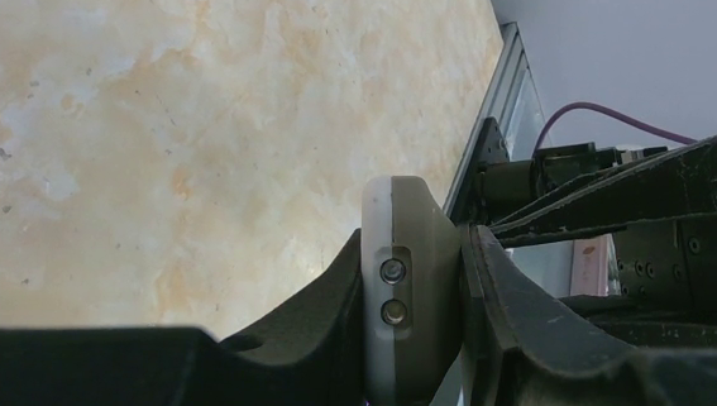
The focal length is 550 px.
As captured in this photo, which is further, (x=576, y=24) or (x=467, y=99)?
(x=576, y=24)

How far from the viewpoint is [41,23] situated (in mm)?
215

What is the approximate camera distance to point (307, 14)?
1.153 feet

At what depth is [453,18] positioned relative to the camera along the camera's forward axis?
56.1 cm

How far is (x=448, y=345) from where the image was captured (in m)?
0.114

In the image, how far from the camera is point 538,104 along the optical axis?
81.7 cm

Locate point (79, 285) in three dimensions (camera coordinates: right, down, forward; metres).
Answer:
(-0.105, 0.031, 0.223)

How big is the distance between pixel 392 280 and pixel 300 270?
22.6 cm

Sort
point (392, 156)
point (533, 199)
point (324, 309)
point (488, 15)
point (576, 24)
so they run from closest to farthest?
point (324, 309), point (392, 156), point (533, 199), point (488, 15), point (576, 24)

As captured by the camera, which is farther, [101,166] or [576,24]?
[576,24]

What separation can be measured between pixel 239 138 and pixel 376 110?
5.77 inches

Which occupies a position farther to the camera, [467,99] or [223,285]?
[467,99]

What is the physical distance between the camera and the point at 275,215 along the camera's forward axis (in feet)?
1.035

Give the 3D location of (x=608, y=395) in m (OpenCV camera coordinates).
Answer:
(0.020, 0.015, 0.042)

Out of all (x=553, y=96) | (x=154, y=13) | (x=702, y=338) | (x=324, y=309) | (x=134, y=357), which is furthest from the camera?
(x=553, y=96)

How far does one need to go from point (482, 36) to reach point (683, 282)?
520mm

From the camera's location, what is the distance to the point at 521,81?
75.3 cm

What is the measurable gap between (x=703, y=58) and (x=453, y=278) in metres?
0.737

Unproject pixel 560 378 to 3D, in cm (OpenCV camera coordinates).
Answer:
(2.0, 1.8, 5.4)

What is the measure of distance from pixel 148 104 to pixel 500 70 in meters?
0.521

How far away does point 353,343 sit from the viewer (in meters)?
0.081

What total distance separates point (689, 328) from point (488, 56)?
0.551 m

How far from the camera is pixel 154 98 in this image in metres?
0.254
